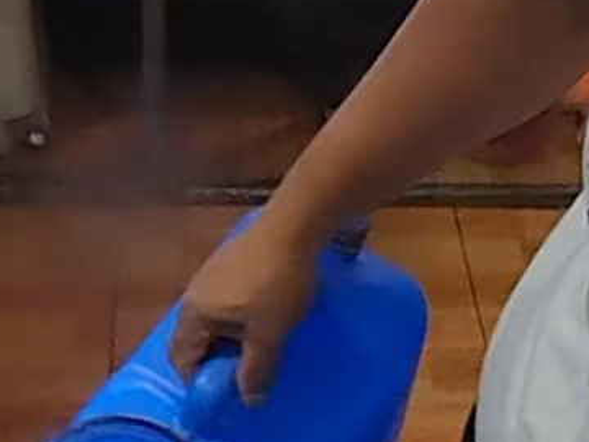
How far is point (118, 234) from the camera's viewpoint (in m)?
1.74

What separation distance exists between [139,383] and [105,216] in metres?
1.16

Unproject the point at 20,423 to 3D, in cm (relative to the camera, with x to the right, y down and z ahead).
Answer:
(-40.6, 29.9, 139.3)

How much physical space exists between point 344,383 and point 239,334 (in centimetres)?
10.4

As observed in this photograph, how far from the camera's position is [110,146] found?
1.82 meters

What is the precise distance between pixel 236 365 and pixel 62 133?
1.30 meters

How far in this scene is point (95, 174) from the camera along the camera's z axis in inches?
71.28

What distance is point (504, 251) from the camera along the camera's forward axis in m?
1.71

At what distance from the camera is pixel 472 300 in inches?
65.32

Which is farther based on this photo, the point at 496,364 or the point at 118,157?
the point at 118,157

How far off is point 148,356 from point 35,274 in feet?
3.35

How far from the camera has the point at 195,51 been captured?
1.80 m

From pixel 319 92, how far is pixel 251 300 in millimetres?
1487

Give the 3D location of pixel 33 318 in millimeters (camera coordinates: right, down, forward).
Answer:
(-437, 163, 1571)

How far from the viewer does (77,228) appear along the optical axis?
172.1cm

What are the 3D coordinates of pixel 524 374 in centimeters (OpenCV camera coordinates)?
(9.8, 6.5, 40.5)

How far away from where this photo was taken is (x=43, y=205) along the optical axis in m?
1.74

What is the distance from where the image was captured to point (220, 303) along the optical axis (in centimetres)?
55.3

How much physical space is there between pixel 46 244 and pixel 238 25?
0.56 metres
